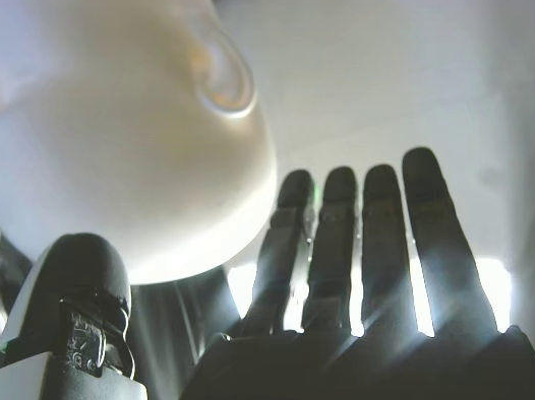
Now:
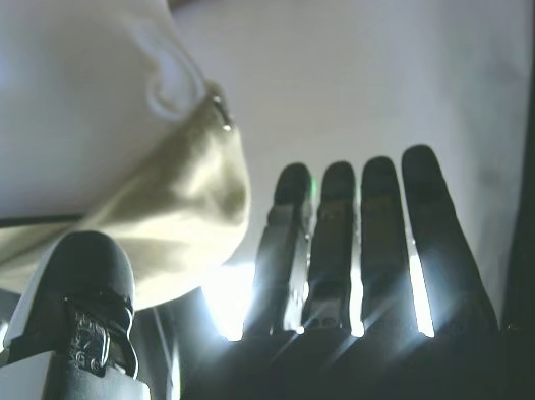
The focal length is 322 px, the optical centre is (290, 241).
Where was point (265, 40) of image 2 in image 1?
[301, 33]
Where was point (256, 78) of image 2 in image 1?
[291, 73]
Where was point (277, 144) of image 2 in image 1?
[311, 141]
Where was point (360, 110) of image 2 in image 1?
[400, 104]
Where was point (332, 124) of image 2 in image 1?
[369, 119]
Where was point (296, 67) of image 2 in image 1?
[332, 60]
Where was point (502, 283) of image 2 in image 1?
out of view
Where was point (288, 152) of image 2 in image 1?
[322, 149]
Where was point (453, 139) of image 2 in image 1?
[499, 134]
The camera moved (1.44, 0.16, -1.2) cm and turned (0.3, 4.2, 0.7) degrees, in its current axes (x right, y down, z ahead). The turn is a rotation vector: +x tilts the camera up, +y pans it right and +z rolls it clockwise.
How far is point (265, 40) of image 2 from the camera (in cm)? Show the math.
Match in image 1: (301, 33)
Lens distortion: too large to triangulate
Depth: about 44.0 cm
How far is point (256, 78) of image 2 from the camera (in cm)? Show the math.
Match in image 1: (291, 73)
Lens distortion: small
With the camera's turn undone = (291, 73) rotated by (-0.3, -4.2, -0.7) degrees = (265, 75)
Shift in x = 265 - 256 = 9 px, too small to triangulate
Depth: about 46.2 cm
